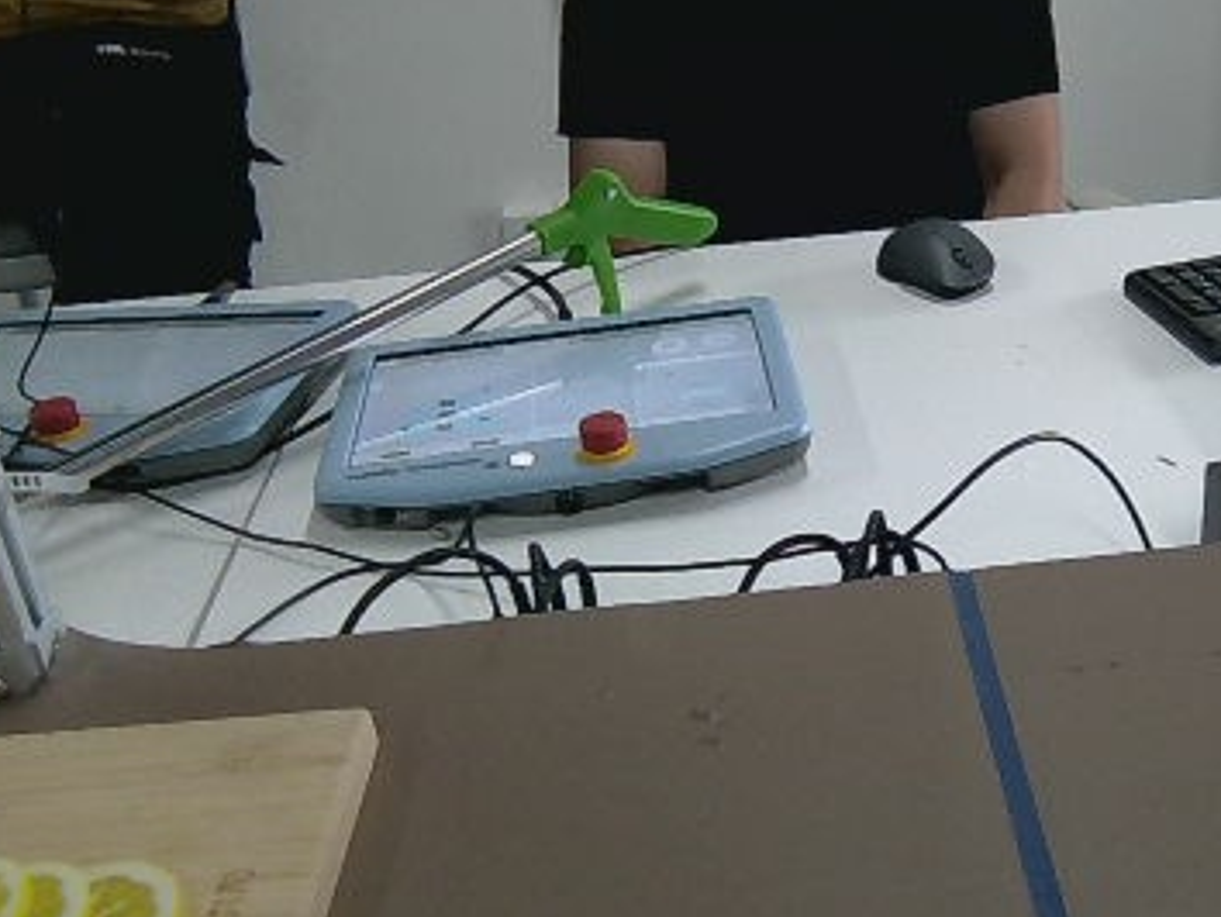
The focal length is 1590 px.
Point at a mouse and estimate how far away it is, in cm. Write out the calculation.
Location: (929, 256)
Edges: (877, 258), (991, 258)
Size in pixels = 991 - 877 = 114 px
Physical size ~ 8.9 cm
Depth = focal length * physical size / size in pixels = 1590 * 8.9 / 114 = 124.1 cm
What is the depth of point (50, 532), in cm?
96.9
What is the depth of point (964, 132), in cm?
151.5
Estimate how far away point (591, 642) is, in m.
0.649
